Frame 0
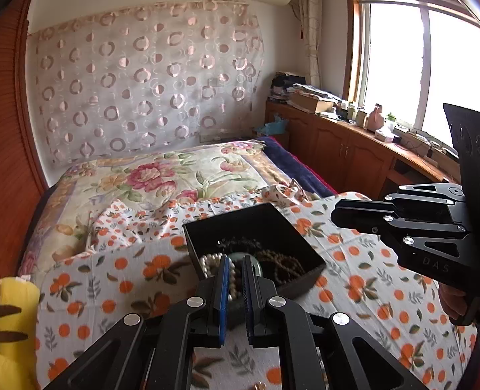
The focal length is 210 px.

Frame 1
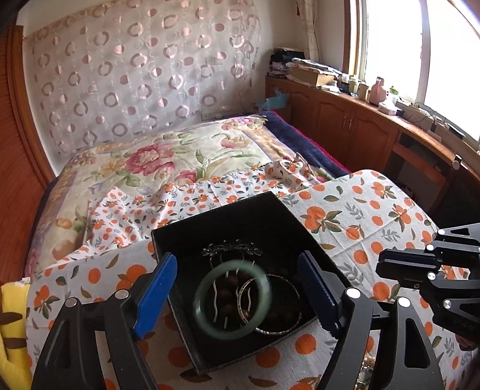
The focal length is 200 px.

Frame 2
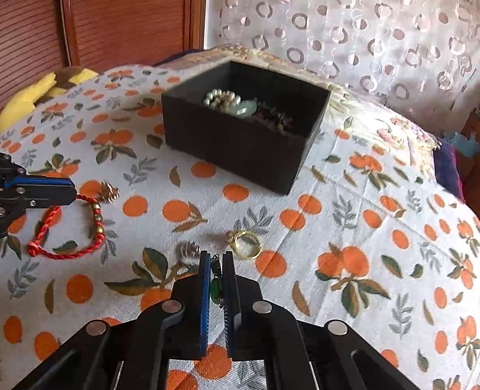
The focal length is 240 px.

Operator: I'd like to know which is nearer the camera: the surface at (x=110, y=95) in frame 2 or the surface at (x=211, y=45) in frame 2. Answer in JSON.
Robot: {"estimate": "surface at (x=110, y=95) in frame 2"}
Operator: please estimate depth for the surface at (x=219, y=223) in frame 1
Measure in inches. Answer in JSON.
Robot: {"estimate_in": 7.4}
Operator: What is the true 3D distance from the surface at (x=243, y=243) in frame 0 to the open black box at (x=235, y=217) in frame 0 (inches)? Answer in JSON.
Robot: {"estimate_in": 1.4}
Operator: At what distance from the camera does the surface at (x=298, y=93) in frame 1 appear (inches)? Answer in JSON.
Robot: {"estimate_in": 60.4}
